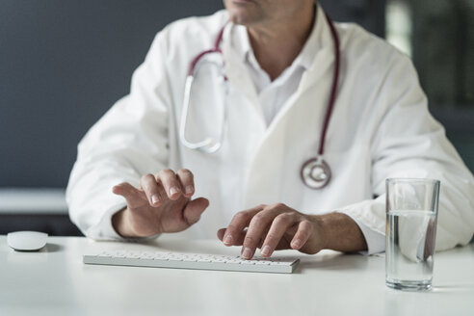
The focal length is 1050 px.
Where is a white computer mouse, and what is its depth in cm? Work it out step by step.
Position in the image: (27, 240)
Opposite edges: (7, 241), (45, 240)
Size in pixels = √((45 − 7)² + (241 − 240)²) = 38 px
Physical size ≈ 5.4 cm
Distance = focal length × physical size / size in pixels = 1050 × 5.4 / 38 = 149.2 cm
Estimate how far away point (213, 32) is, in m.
1.99
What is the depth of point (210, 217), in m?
1.90
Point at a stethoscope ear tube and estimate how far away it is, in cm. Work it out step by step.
Position in the image: (197, 145)
Opposite edges: (186, 78), (204, 152)
Size in pixels = √((204 − 186)² + (152 − 78)²) = 76 px
Physical size ≈ 13.7 cm
Distance = focal length × physical size / size in pixels = 1050 × 13.7 / 76 = 189.3 cm
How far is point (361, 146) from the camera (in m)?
1.88
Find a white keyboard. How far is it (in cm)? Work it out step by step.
Position in the image: (191, 262)
Opposite edges: (83, 256), (297, 264)
Size in pixels = √((297 − 83)² + (264 − 256)²) = 214 px
Physical size ≈ 27.9 cm
Distance = focal length × physical size / size in pixels = 1050 × 27.9 / 214 = 136.9 cm
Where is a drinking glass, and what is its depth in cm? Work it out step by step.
Position in the image: (410, 232)
Opposite edges: (408, 289), (413, 179)
Size in pixels = √((413 − 408)² + (289 − 179)²) = 110 px
Physical size ≈ 13.3 cm
Distance = focal length × physical size / size in pixels = 1050 × 13.3 / 110 = 127.0 cm
